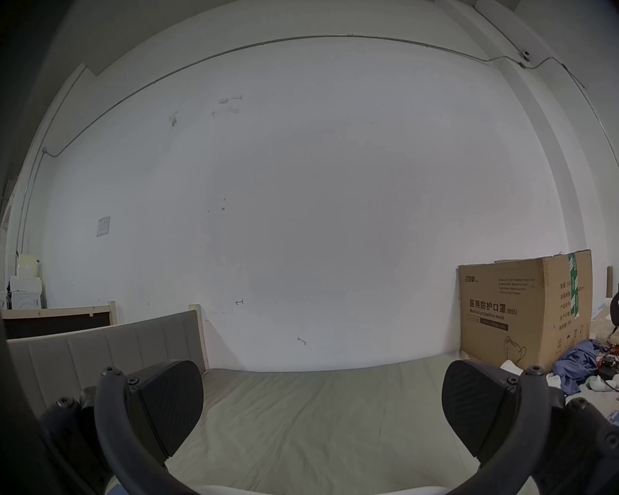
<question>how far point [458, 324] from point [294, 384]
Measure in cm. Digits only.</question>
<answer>96.2</answer>
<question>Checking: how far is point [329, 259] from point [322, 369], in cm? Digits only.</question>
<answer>59.6</answer>
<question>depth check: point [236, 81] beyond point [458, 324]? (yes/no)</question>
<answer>Yes.</answer>
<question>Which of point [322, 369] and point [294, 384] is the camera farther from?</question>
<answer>point [322, 369]</answer>
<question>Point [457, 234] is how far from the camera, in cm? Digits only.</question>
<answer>106.1</answer>
